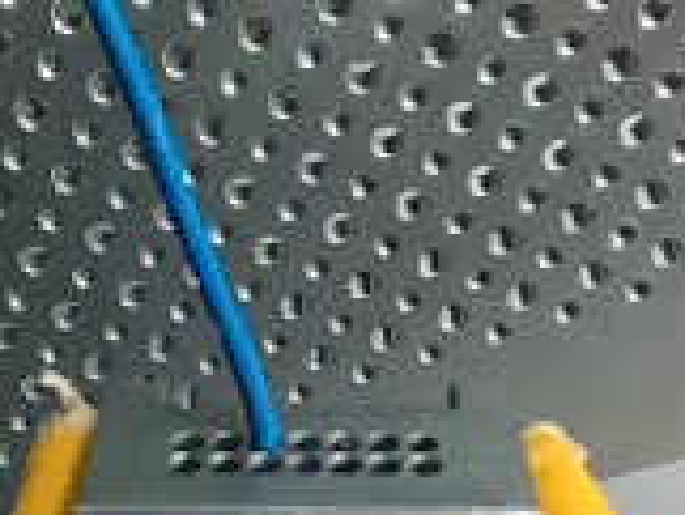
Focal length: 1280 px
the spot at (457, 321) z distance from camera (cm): 36.5
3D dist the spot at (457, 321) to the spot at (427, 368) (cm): 1.7
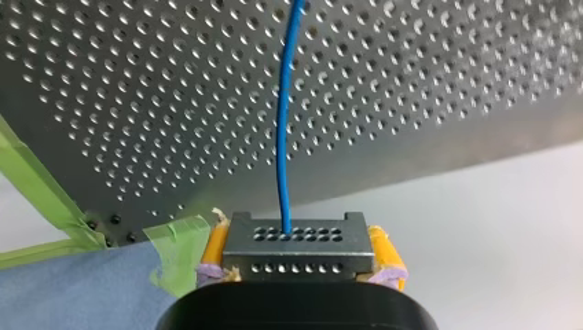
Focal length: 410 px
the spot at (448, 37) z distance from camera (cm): 32.4
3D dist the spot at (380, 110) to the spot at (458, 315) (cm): 37.1
